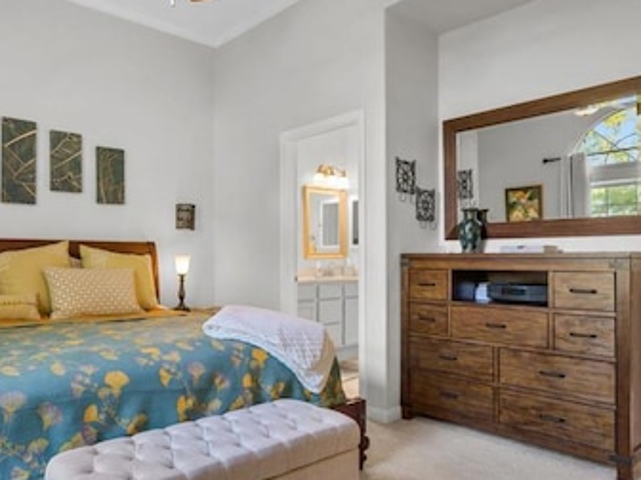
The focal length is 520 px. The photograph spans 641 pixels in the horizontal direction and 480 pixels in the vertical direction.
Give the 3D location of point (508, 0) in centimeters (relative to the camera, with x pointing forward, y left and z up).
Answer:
(374, -120, 156)

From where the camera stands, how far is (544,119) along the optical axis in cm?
372

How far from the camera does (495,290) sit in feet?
11.2

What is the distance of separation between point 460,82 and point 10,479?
3803 millimetres

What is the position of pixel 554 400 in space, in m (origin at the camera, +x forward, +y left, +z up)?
(3.04, -1.28, -0.92)

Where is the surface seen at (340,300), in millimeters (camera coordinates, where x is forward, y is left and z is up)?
(5706, -178, -676)

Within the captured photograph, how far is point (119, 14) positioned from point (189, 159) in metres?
1.36

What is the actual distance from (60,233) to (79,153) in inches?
27.2

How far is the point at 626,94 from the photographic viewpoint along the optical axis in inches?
133

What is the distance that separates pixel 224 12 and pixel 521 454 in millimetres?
4073

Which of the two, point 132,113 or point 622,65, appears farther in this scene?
point 132,113

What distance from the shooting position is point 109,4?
4.30 meters

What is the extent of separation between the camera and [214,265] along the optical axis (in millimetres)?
5030

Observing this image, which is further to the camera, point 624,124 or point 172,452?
point 624,124

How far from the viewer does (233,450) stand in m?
1.66

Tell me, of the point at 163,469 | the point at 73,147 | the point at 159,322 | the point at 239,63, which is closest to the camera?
the point at 163,469

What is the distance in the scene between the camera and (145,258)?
13.2 ft

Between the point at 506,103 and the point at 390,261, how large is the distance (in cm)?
135

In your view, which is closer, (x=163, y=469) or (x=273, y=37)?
(x=163, y=469)

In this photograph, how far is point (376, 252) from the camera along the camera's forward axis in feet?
12.2

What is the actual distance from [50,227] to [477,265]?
3181mm

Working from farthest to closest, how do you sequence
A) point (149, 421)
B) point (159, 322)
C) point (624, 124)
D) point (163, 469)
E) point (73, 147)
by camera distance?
1. point (73, 147)
2. point (624, 124)
3. point (159, 322)
4. point (149, 421)
5. point (163, 469)

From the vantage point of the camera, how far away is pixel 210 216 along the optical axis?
5.04 metres
